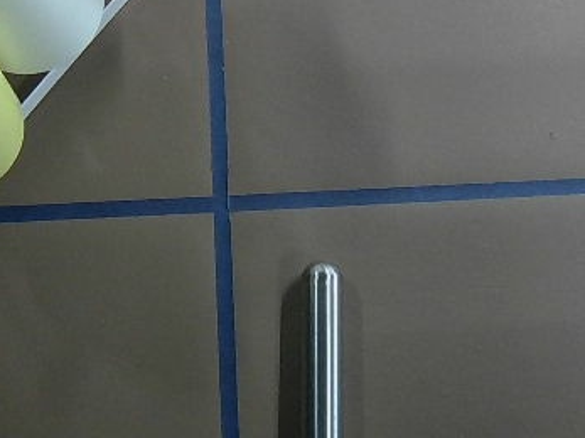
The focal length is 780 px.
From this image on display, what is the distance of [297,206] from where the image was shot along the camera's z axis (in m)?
0.471

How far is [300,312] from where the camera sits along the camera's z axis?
1.514ft

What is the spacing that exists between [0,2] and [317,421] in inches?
10.53

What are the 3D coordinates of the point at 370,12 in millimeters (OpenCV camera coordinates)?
(49, -129, 487)

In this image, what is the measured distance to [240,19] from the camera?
0.484 metres

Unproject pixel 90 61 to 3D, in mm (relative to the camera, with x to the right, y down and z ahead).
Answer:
(-123, -96, 479)

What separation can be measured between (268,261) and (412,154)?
0.109 m

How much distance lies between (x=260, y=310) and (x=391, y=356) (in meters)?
0.081

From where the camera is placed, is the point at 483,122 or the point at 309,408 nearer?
the point at 309,408

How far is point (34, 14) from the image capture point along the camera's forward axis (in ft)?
1.157

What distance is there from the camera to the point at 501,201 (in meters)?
0.473

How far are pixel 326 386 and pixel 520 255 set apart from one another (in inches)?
5.56

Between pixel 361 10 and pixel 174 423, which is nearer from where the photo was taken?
pixel 174 423

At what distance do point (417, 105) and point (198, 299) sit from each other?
0.581 feet

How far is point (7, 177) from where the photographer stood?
46.9 cm

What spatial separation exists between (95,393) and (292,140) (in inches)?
7.33

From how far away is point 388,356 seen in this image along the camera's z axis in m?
0.460

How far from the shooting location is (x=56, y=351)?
45.7 centimetres

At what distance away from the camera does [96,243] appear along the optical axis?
0.465m

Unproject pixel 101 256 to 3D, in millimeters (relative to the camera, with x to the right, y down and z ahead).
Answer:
(-111, 22, 464)
